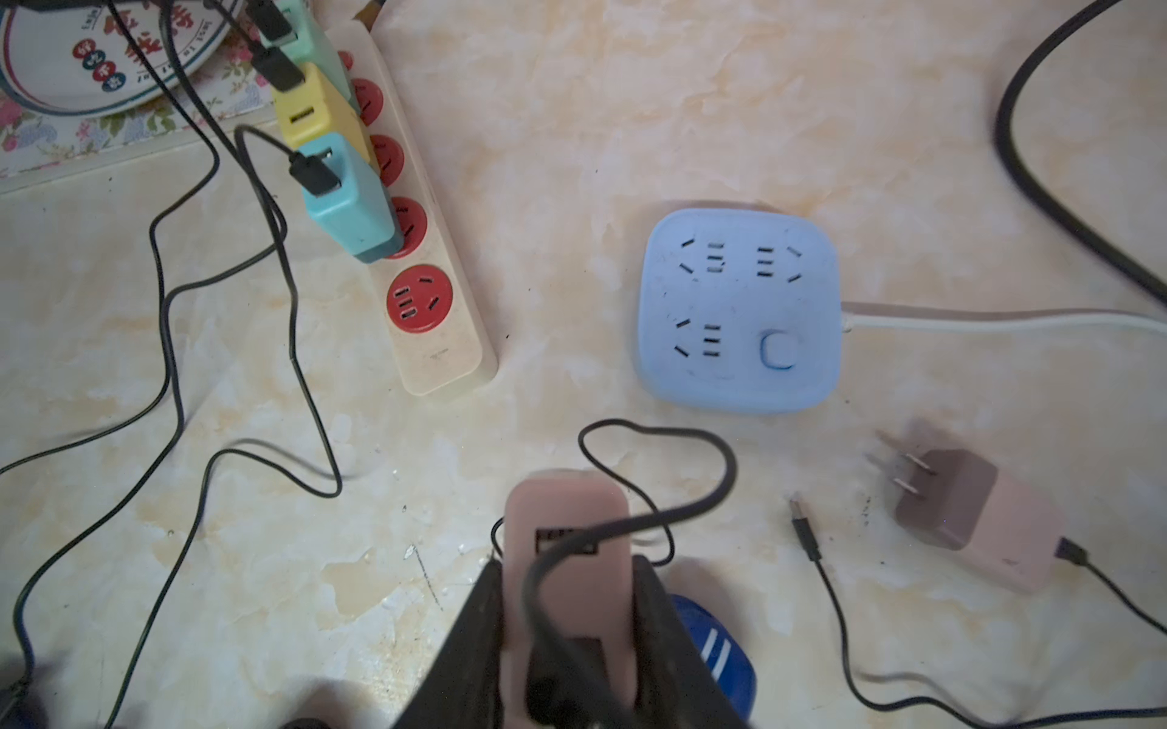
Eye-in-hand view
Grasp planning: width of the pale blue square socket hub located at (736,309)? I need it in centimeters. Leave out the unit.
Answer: 10.1
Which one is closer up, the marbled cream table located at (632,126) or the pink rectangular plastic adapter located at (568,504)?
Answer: pink rectangular plastic adapter
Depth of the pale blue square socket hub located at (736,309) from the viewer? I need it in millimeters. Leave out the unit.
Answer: 209
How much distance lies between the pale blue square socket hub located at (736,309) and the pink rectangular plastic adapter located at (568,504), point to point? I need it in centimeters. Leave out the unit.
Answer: 16.0
